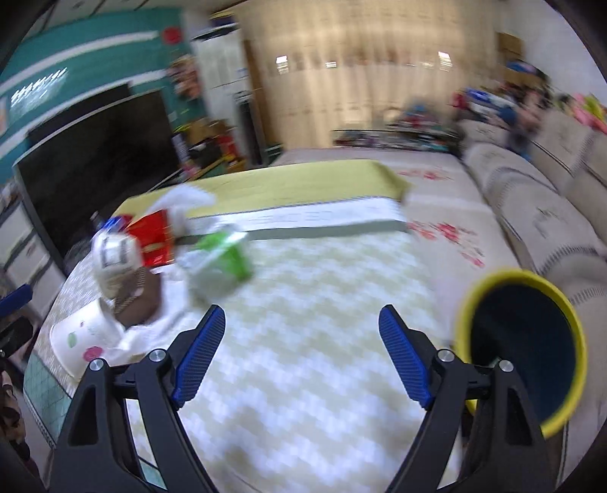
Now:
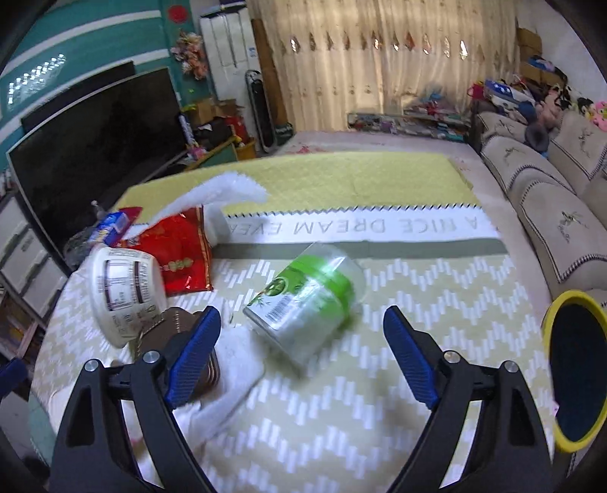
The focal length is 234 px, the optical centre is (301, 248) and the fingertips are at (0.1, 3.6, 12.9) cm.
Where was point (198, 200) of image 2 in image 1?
[164, 204]
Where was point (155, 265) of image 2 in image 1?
[135, 245]
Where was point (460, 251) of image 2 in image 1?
[354, 231]
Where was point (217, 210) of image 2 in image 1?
[180, 213]
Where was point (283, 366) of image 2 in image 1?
[204, 304]
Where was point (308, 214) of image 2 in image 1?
[243, 214]
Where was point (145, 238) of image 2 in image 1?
[129, 230]
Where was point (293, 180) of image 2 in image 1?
[244, 190]
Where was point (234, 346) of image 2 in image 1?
[176, 292]
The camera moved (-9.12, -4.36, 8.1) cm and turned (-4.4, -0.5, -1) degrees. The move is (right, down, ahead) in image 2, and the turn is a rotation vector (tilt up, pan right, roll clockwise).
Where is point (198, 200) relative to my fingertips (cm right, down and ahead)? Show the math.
Same point in image 1: (164, 204)
Lens distortion: too large to triangulate
Depth by eye: about 21.0 cm
Right of the camera: about -10.1 cm
Down from the camera: about -4.7 cm
From the fingertips = (right, down, depth) - fingertips = (-10.1, -4.7, 21.0) - (0.1, 3.6, 12.9) = (-10.2, -8.3, 8.1) cm
Between the fingers? no
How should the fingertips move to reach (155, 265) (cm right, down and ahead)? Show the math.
Same point in image 1: (135, 245)
Lens distortion: too large to triangulate
Depth by eye: about 18.4 cm
Right of the camera: about -13.3 cm
Down from the camera: about 1.6 cm
From the fingertips = (right, down, depth) - fingertips = (-13.3, 1.6, 18.4) - (0.1, 3.6, 12.9) = (-13.4, -2.0, 5.5) cm
Between the fingers? no
